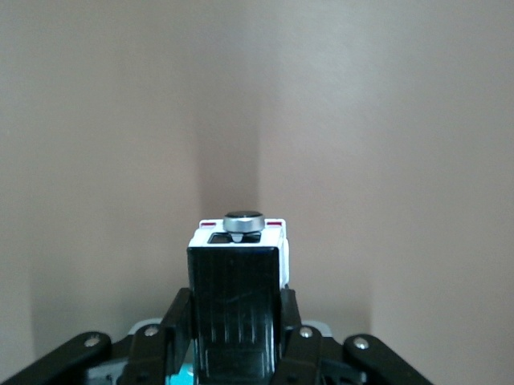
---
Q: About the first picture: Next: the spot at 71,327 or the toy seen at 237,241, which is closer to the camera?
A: toy seen at 237,241
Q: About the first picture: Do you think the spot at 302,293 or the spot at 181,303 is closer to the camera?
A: spot at 181,303
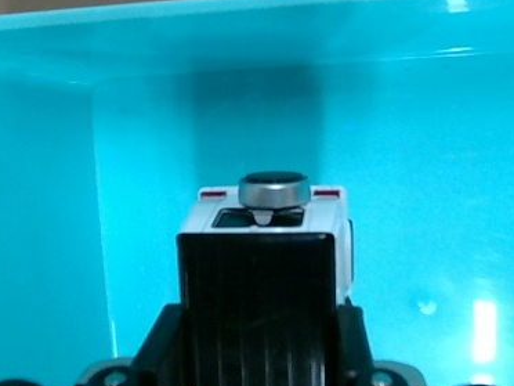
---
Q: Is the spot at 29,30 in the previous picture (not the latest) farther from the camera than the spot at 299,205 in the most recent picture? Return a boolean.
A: True
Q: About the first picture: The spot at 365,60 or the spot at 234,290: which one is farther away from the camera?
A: spot at 365,60
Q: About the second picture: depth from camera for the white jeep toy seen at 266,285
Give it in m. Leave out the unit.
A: 0.139
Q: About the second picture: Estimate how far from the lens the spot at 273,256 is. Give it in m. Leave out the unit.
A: 0.138
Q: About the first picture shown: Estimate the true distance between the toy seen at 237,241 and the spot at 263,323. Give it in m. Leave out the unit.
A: 0.039
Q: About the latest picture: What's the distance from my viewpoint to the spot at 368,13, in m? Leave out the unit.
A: 0.129
